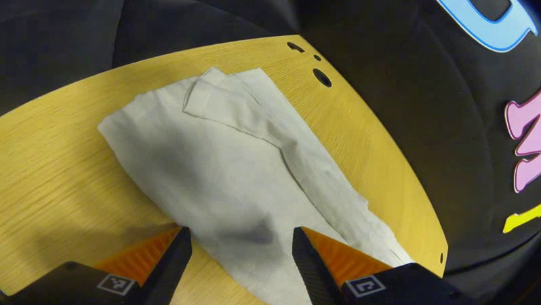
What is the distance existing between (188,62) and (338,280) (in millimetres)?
257

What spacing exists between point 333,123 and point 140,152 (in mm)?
309

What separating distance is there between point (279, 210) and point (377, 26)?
0.494 m

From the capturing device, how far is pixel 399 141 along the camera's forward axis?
20.40 inches

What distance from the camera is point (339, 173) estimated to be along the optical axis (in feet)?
0.912

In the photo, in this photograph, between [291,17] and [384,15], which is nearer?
[384,15]

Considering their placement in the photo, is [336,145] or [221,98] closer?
[221,98]

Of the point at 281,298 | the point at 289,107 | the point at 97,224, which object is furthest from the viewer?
the point at 289,107

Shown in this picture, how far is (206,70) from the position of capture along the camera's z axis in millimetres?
225

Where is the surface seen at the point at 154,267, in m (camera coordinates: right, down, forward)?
(-0.051, 0.063, 0.078)

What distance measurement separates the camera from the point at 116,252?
9.5cm

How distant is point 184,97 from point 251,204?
0.406 ft

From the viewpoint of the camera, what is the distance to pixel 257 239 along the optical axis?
16.1 cm

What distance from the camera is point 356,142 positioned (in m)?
0.383

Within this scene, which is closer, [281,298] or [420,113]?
[281,298]

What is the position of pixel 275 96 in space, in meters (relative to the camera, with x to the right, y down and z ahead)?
(0.008, -0.085, 0.281)

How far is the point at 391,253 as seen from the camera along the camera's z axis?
26.2 cm

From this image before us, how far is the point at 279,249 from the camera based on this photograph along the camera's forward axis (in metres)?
0.166

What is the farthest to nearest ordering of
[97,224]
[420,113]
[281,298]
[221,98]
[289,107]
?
[420,113] → [289,107] → [221,98] → [281,298] → [97,224]

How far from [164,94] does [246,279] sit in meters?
0.188

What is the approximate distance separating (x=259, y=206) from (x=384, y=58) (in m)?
0.482

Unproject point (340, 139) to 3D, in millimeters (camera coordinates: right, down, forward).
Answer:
(117, -23, 346)

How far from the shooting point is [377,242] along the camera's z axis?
0.819 ft
